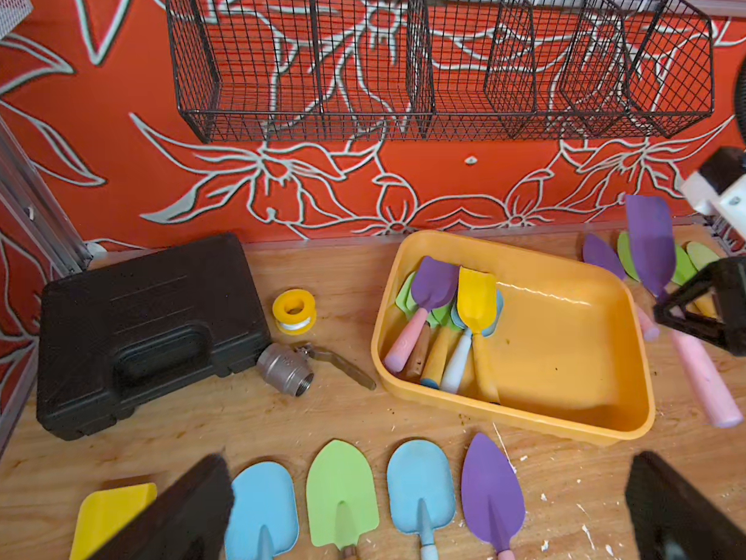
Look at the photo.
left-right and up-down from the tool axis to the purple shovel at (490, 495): Right 7.3 cm / down 36.4 cm
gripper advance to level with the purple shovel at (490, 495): 23.1 cm
